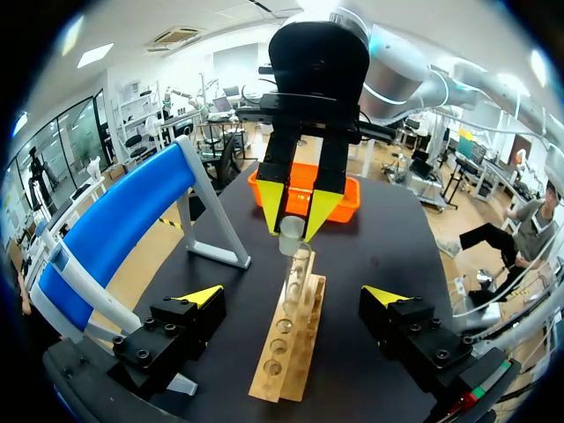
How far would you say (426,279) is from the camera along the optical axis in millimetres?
347

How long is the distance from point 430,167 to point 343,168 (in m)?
2.237

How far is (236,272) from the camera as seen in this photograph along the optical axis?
0.370 metres

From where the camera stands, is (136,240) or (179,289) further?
(179,289)

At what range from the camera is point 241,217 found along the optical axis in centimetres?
50.1

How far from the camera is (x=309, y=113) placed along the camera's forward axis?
0.417 feet

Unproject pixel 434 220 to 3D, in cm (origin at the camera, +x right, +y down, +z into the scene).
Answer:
(163.4, -0.1, 166.5)

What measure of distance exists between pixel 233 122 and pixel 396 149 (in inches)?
134.44

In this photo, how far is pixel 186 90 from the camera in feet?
12.343

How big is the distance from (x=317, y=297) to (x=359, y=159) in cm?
289.2

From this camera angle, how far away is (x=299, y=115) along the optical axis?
130 mm

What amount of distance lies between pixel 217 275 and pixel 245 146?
115.75 inches

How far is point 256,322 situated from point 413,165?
223.4 cm

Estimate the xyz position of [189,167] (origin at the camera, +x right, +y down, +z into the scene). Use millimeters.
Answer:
(-147, -77, 237)

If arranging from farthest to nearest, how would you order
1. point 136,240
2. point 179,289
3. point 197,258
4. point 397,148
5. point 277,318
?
point 397,148, point 197,258, point 179,289, point 277,318, point 136,240

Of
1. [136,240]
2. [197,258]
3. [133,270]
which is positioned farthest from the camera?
[133,270]

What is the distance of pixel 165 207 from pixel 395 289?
17.30 inches

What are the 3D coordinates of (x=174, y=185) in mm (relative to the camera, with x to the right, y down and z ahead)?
(-155, -47, 213)

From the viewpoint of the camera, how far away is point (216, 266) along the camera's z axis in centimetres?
37.9

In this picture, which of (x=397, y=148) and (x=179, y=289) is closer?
(x=179, y=289)

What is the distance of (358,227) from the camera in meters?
0.478

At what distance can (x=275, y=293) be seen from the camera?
339 mm

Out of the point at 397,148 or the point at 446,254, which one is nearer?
the point at 446,254
